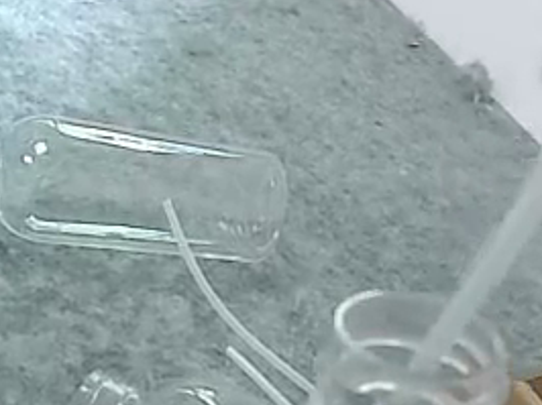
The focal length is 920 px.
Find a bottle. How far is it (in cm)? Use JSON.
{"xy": [66, 180], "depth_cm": 30.6}
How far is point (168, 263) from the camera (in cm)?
32.8
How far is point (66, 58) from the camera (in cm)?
40.1
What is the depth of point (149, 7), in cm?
47.5
